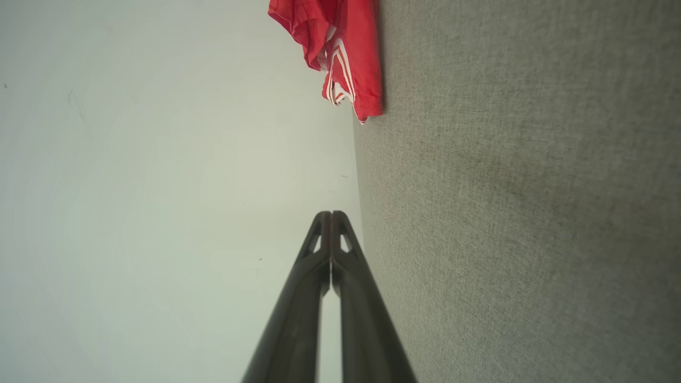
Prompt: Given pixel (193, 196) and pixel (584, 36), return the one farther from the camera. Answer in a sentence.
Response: Pixel (193, 196) is further.

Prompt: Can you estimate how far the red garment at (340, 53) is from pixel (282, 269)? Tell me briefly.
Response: Straight line: 0.549 metres.

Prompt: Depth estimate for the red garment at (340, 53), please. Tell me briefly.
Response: Close to 0.228 metres.

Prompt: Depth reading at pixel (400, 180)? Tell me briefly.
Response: Close to 0.202 metres.

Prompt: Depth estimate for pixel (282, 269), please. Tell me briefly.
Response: 0.650 metres.

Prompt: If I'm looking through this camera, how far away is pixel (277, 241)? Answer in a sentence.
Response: It's about 0.613 metres away.

